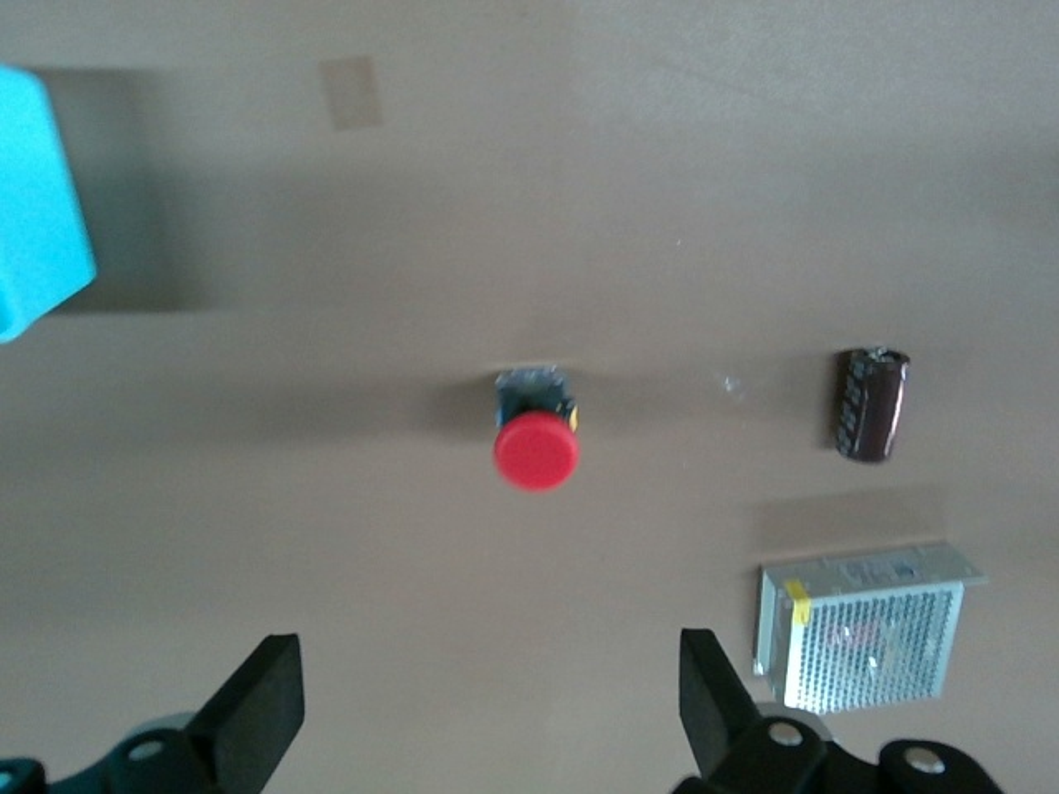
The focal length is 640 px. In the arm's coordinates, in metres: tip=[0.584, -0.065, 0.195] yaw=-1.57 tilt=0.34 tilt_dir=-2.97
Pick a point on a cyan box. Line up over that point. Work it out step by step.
Cyan box: at (33, 199)
Where the gripper would land: (491, 366)
Error right in the image ≈ -0.190 m
Error up in the image ≈ 0.096 m
Image right, in the arm's axes = (cos(yaw), sin(yaw)) = (cos(-1.57), sin(-1.57)) = (0.001, -1.000)
Image up, in the arm's axes = (-sin(yaw), cos(yaw)) = (1.000, 0.001)
Move = error right * image right + error up * image up = -0.190 * (0.001, -1.000) + 0.096 * (1.000, 0.001) = (0.096, 0.190) m
Goal = tip + move = (0.584, -0.065) + (0.096, 0.190) = (0.680, 0.125) m
Length of the move = sqrt(0.096^2 + 0.190^2) = 0.213 m
Lined up before moving (within 0.02 m)? 0.213 >= 0.02, so no
